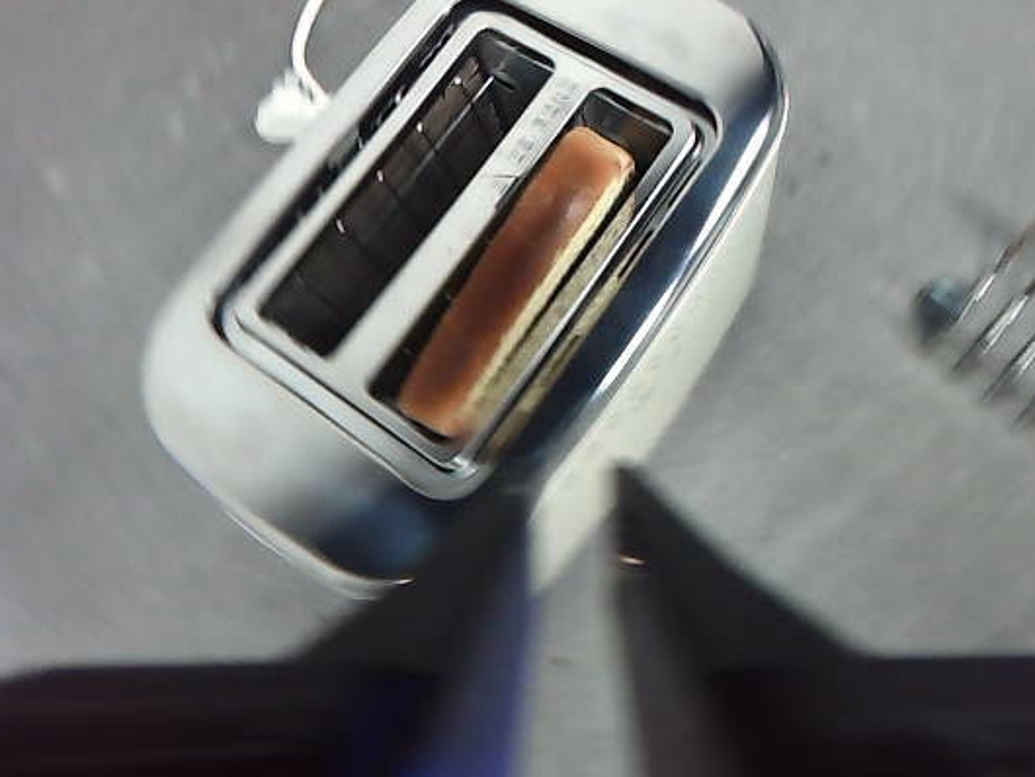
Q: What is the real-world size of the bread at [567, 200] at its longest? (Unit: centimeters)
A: Around 10.9 centimeters
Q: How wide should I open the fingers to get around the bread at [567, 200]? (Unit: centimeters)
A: Around 2.7 centimeters
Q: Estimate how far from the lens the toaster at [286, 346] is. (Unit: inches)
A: Around 11.9 inches
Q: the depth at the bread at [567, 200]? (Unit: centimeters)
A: Around 27.3 centimeters
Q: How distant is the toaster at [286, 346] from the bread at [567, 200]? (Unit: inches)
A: Around 4.4 inches
